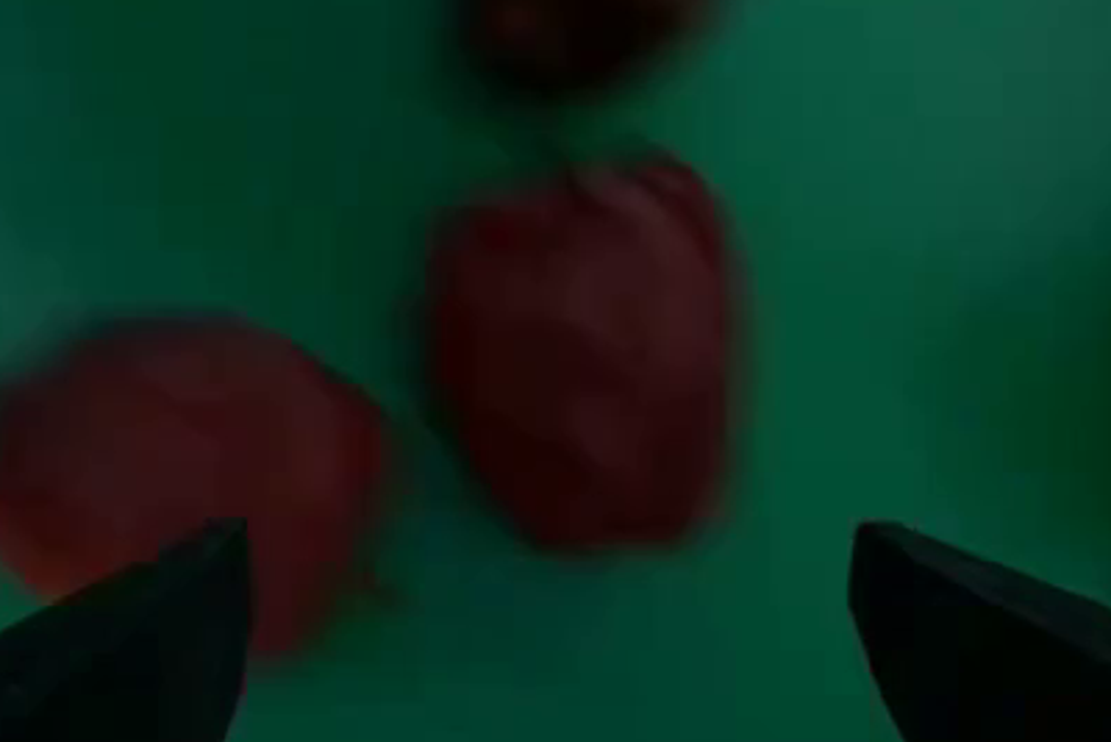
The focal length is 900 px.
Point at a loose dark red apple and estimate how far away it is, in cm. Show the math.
Position in the image: (584, 351)
Edges: (579, 165), (579, 551)
Size in pixels = 551 - 165 = 386 px
Physical size ~ 7.8 cm
Depth = focal length * physical size / size in pixels = 900 * 7.8 / 386 = 18.2 cm
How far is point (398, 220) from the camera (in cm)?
22.3
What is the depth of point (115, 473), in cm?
15.5
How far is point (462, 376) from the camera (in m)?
0.179
